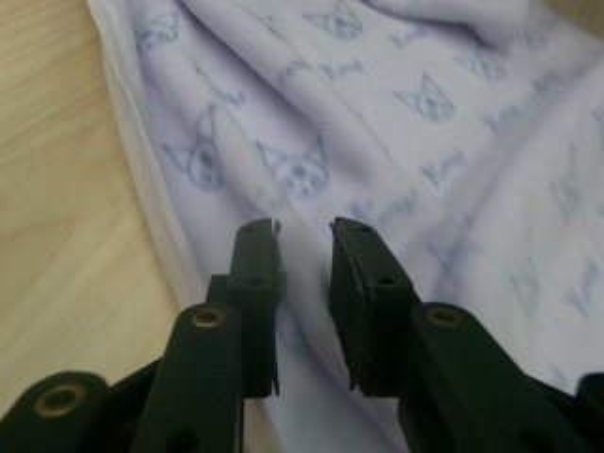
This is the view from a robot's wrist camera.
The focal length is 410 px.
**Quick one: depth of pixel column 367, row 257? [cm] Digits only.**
8.6

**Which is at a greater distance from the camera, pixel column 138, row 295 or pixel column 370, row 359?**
pixel column 138, row 295

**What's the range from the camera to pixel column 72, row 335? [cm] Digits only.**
10.5

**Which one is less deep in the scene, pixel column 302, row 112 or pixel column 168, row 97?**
pixel column 168, row 97

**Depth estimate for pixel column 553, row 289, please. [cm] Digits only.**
17.3

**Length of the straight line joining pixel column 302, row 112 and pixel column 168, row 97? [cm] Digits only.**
5.1

